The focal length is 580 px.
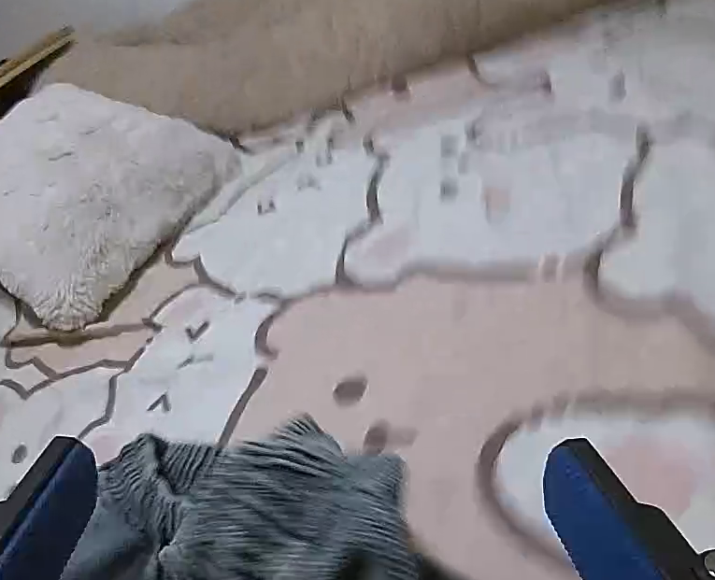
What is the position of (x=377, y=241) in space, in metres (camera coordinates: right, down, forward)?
(0.018, -0.043, 0.511)

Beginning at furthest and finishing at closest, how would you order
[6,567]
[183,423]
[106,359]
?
[106,359]
[183,423]
[6,567]

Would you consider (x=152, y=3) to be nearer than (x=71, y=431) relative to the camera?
No

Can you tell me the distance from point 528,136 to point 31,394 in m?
0.601

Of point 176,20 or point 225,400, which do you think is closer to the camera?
point 225,400

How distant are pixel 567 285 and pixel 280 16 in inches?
27.48

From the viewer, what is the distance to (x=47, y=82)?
897 mm

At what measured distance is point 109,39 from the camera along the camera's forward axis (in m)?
1.022

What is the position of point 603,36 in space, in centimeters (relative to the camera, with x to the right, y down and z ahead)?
(32.4, -32.6, 64.9)

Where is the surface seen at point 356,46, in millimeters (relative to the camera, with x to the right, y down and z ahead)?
(2, -342, 758)

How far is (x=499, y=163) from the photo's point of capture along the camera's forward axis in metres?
0.527

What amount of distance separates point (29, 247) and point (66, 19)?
83.1cm

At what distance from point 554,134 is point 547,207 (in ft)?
0.397

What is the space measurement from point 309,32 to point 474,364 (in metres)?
0.628

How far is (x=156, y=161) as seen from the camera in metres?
0.714

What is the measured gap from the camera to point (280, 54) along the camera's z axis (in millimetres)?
814

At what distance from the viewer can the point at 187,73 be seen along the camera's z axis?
2.816 ft

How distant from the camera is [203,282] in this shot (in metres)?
0.596

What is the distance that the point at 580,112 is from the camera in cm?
53.6

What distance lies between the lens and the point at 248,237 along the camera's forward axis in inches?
24.87

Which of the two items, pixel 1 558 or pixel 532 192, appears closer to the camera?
pixel 1 558

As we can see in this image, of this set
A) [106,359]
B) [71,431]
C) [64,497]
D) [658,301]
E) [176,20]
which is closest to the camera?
[64,497]

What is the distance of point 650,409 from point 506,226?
0.696ft
